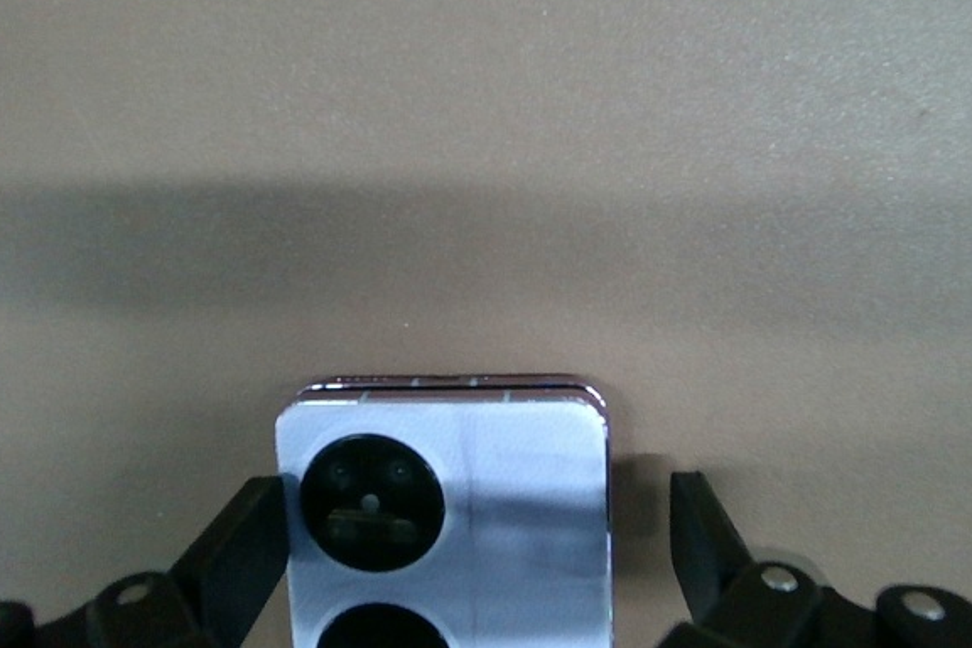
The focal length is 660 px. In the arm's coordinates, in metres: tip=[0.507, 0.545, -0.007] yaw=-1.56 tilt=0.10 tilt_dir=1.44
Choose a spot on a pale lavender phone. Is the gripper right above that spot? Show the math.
Pale lavender phone: at (486, 488)
Spot straight below the gripper: (479, 485)
Error right in the image ≈ 0.006 m
Error up in the image ≈ 0.011 m
Image right, in the arm's axes = (cos(yaw), sin(yaw)) = (cos(-1.56), sin(-1.56)) = (0.011, -1.000)
Image up, in the arm's axes = (-sin(yaw), cos(yaw)) = (1.000, 0.011)
Move = error right × image right + error up × image up = 0.006 × (0.011, -1.000) + 0.011 × (1.000, 0.011) = (0.011, -0.006) m
New position = tip + move = (0.507, 0.545) + (0.011, -0.006) = (0.518, 0.539) m
Length of the move = √(0.011² + (-0.006)²) = 0.013 m
Lined up (within 0.02 m)? 0.013 < 0.02, so yes
